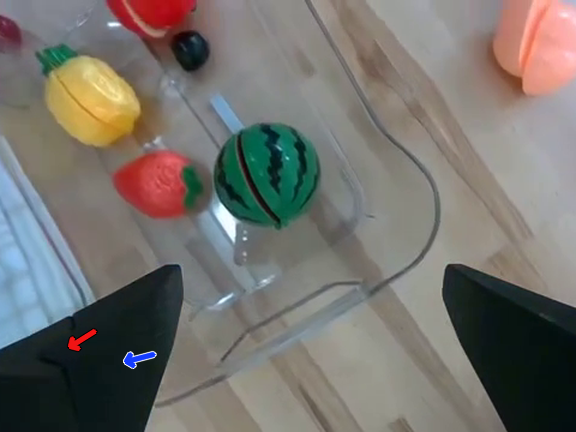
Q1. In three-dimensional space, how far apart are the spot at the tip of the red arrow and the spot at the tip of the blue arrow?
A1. Straight line: 15 mm.

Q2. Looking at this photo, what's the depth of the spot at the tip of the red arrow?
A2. The depth is 62 mm.

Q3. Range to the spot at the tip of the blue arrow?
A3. Its depth is about 75 mm.

